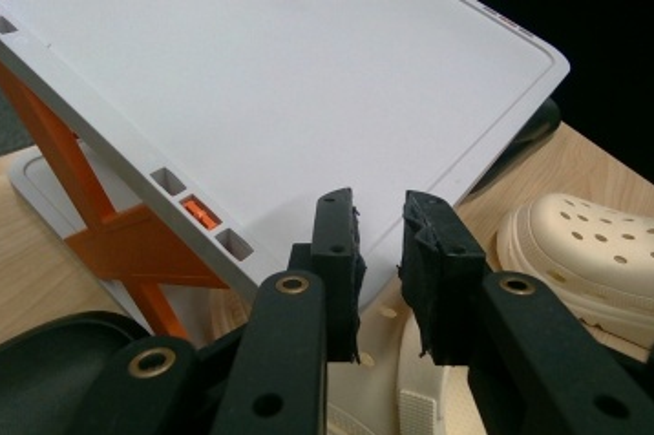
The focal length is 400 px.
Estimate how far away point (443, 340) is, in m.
0.08
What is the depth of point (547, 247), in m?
0.31
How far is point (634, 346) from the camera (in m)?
0.34
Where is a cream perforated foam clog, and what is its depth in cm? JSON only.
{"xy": [631, 267], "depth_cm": 30.2}
